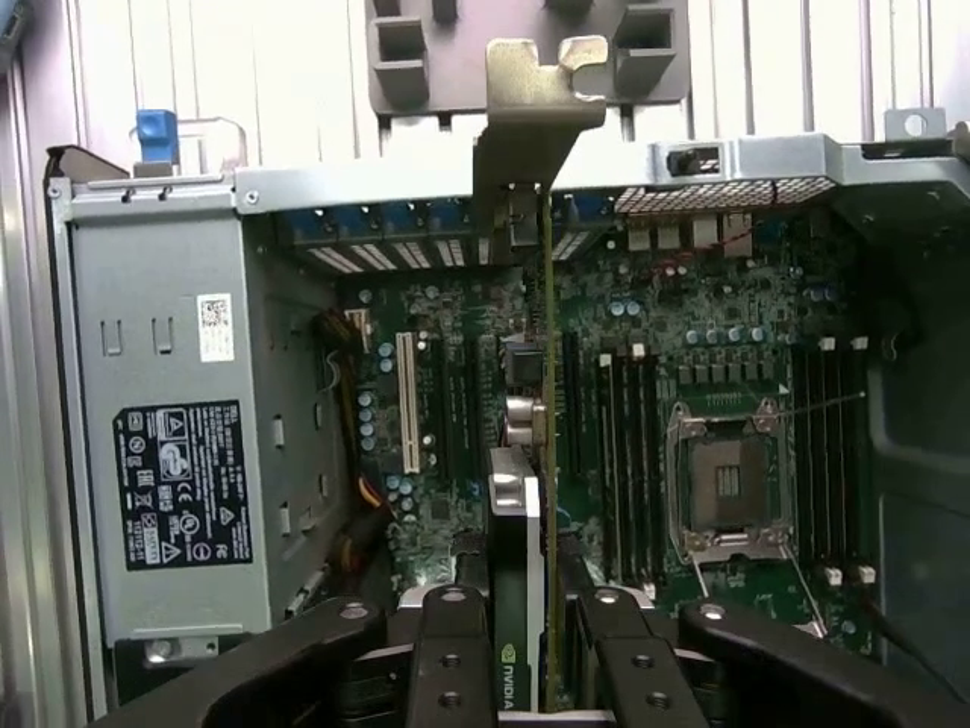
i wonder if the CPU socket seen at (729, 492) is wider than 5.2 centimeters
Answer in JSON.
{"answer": true}
